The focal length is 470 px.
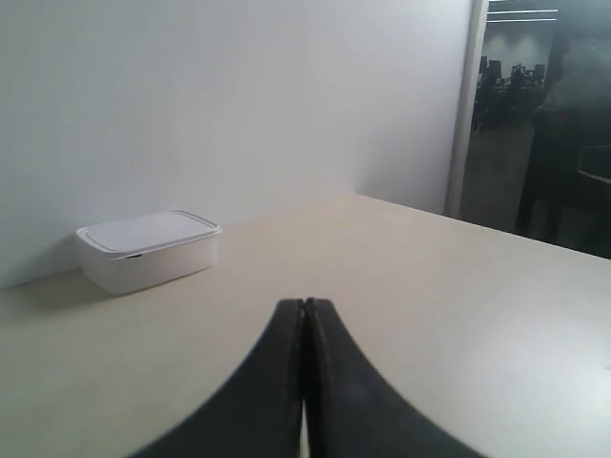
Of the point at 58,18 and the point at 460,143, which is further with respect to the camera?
the point at 460,143

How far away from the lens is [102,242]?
639 mm

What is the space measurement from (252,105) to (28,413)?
59.5 cm

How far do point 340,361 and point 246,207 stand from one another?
33.25 inches

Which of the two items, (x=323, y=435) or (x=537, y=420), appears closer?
(x=323, y=435)

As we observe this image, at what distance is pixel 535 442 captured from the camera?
410 mm

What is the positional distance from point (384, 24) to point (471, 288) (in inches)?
26.27

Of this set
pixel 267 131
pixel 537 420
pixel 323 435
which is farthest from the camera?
pixel 267 131

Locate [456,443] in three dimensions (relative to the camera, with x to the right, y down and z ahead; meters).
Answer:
(0.020, 0.031, 0.063)

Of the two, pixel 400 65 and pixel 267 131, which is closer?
pixel 267 131

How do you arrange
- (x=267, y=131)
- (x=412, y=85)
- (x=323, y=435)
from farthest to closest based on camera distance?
(x=412, y=85), (x=267, y=131), (x=323, y=435)

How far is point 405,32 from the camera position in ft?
3.789

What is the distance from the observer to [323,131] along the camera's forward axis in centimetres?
102.8

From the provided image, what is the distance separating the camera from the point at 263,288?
0.668 metres

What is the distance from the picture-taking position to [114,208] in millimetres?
716

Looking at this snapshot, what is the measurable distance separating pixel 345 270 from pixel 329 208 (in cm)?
33.1

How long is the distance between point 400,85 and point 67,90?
0.822 meters

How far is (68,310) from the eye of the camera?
592 millimetres

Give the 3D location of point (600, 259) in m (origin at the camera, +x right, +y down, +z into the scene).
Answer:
(0.517, 0.089, 0.829)

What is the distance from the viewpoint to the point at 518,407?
45.2 cm

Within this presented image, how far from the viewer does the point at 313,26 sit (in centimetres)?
92.3

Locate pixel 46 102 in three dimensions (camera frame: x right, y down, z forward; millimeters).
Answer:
(-329, -135, 606)

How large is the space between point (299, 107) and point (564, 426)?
705 millimetres
